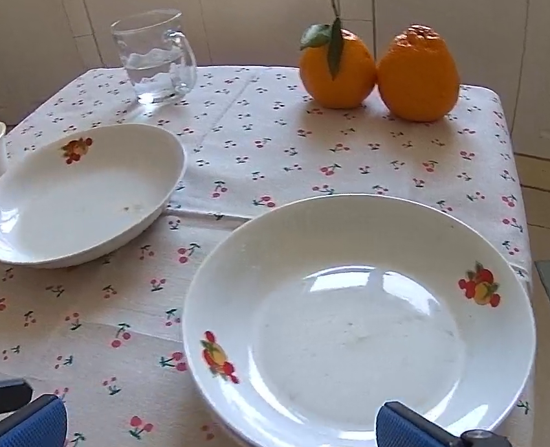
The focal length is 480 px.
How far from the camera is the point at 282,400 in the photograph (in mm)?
232

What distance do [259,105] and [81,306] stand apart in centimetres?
29.5

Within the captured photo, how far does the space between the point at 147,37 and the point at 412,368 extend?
41.9 cm

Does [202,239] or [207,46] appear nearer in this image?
[202,239]

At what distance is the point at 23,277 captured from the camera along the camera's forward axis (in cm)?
33.2

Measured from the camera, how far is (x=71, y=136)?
1.409 ft

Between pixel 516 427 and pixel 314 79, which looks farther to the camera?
pixel 314 79

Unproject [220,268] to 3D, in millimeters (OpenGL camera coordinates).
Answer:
(-31, -25, -273)

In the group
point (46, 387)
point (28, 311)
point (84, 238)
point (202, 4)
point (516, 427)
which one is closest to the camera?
point (516, 427)

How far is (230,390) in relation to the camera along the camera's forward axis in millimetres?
220

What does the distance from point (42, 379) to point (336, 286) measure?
19.0cm

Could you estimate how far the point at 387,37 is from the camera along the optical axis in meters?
1.147

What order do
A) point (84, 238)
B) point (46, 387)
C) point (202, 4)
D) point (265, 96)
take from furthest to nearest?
point (202, 4)
point (265, 96)
point (84, 238)
point (46, 387)

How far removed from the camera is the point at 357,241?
0.983ft

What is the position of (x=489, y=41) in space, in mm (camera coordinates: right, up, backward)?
(537, 463, -1059)

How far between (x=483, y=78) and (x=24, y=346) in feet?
3.920

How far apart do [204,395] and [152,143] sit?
270 millimetres

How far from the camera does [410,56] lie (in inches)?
16.37

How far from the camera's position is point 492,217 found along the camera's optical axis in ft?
1.126

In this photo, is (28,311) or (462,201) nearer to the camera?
(28,311)

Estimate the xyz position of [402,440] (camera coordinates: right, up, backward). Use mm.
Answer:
(33, -52, -108)

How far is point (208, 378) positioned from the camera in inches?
8.39

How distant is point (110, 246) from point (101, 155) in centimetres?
15.2
